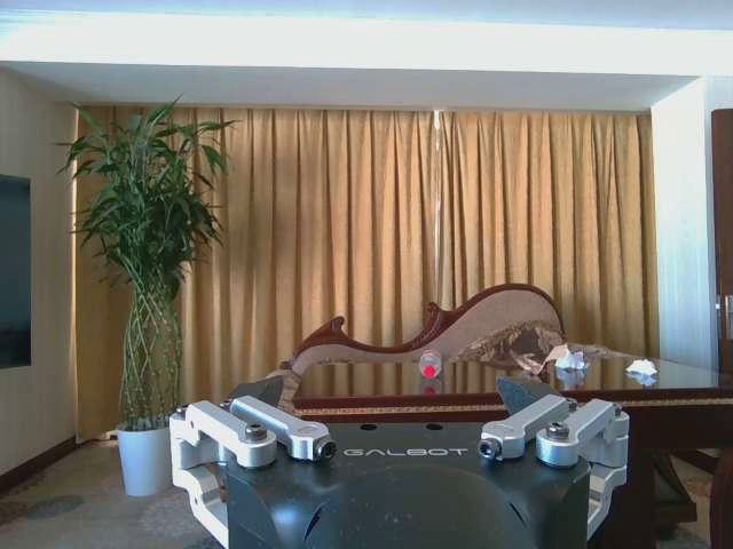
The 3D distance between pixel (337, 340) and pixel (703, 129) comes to 2.4 m.
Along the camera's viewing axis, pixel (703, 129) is 2.6 m out.
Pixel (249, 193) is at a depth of 3.2 m.
